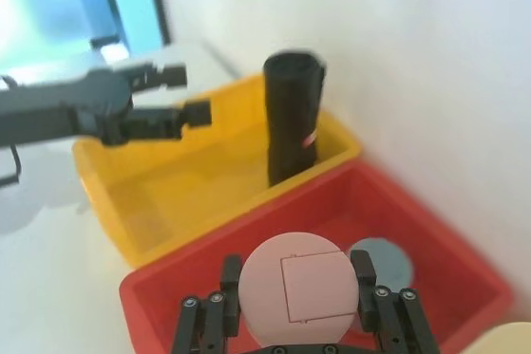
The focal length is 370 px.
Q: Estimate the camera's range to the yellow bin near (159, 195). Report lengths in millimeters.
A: Around 414 millimeters.
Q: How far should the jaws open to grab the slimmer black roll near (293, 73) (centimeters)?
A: Something like 4.2 centimeters.
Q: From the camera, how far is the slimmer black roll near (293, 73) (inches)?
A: About 11.3 inches.
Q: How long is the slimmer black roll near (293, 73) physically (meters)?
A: I'd guess 0.110 meters.
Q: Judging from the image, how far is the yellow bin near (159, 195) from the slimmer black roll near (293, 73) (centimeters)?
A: Best guess: 21.4 centimeters.
